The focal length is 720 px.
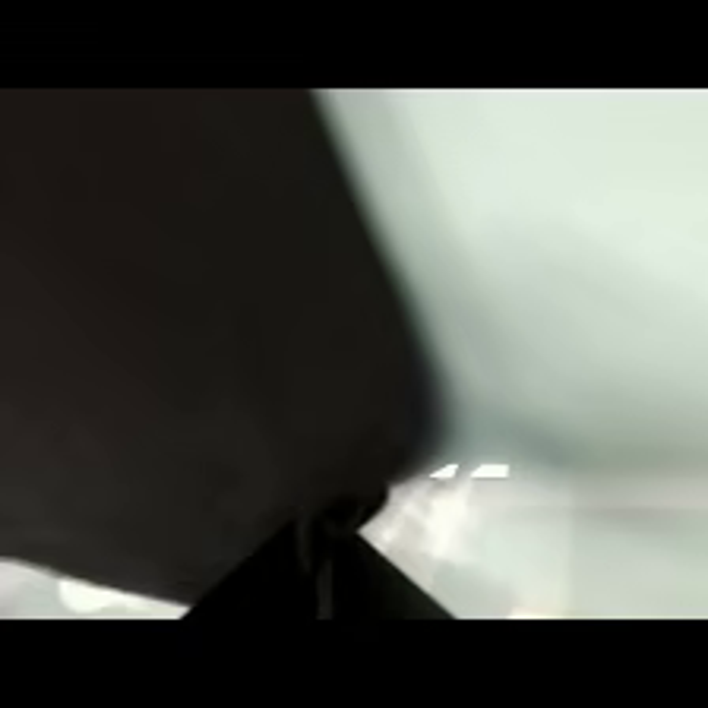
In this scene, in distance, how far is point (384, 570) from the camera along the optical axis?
0.506 feet
